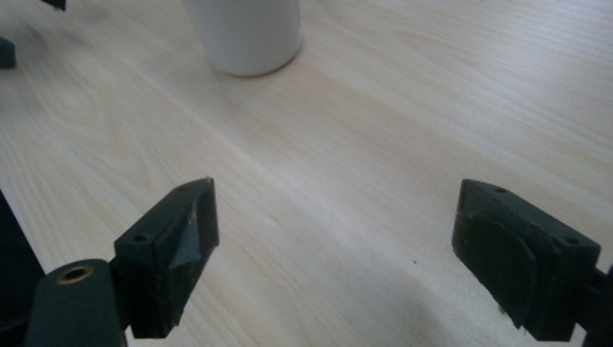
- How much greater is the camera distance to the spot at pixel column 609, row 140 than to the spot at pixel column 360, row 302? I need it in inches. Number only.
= 1.1
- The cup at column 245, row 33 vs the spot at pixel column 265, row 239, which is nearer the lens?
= spot at pixel column 265, row 239
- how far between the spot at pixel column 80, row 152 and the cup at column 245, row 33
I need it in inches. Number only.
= 5.0
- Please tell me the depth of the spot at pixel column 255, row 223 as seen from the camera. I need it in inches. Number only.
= 6.2
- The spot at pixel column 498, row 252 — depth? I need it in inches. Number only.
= 3.1
